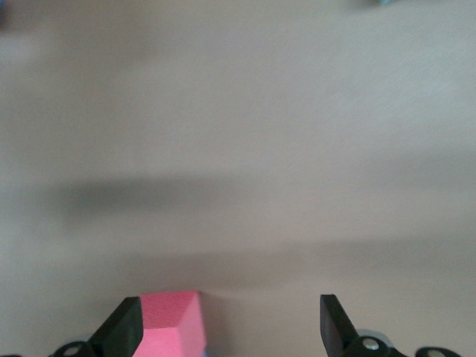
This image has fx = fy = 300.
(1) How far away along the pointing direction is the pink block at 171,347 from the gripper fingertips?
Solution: approximately 5.7 centimeters
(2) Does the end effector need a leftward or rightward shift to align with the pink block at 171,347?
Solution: left
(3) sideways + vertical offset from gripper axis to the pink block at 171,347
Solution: left by 5.0 centimeters / down by 6.7 centimeters
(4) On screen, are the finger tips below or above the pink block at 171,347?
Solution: above
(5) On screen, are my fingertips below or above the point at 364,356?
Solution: above
